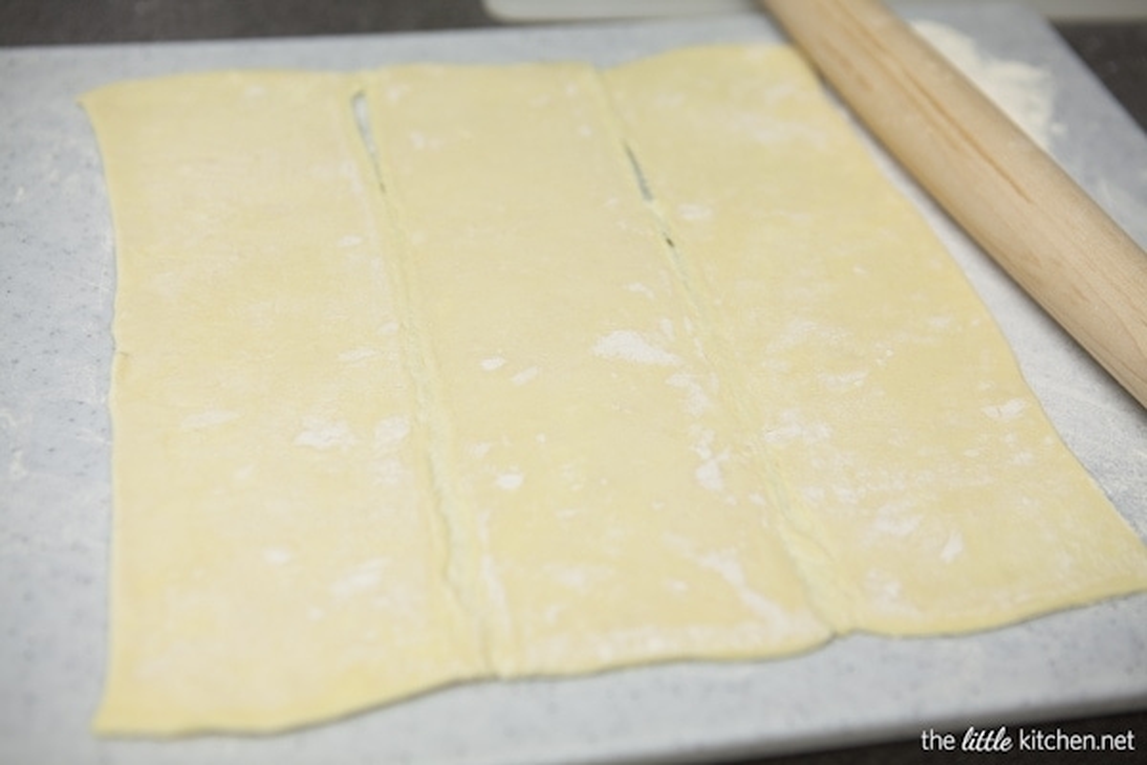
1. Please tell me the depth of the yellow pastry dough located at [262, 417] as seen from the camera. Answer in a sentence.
The estimated depth of the yellow pastry dough located at [262, 417] from the camera is 646 millimetres.
